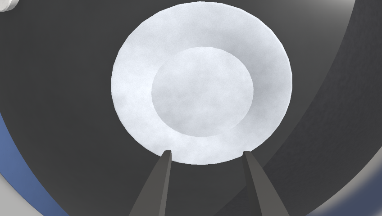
Prompt: Camera distance of the plate @ (x=201, y=83)? Give it in meters. Tell me briefly.
Response: Roughly 0.192 m from the viewpoint.

Prompt: How far from the camera would you say pixel (x=231, y=29) is? Give it in meters. Answer in a sentence.
Response: I'd say 0.150 m.

Prompt: Find the distance between pixel (x=108, y=82) and the camera. Give it in meters. Answer in a sentence.
Response: Its depth is about 0.197 m.

Prompt: From this vantage point, how far off is pixel (x=138, y=113)? Give it in meters. Tell me briefly.
Response: 0.209 m or so.

Prompt: Next: pixel (x=11, y=101) or pixel (x=324, y=19), which is closer to the camera? Tell me briefly.
Response: Pixel (x=324, y=19), it seems.

Prompt: What is the distance between the camera and pixel (x=82, y=107)? Give it in meters. Tell me briefly.
Response: Looks like 0.220 m.

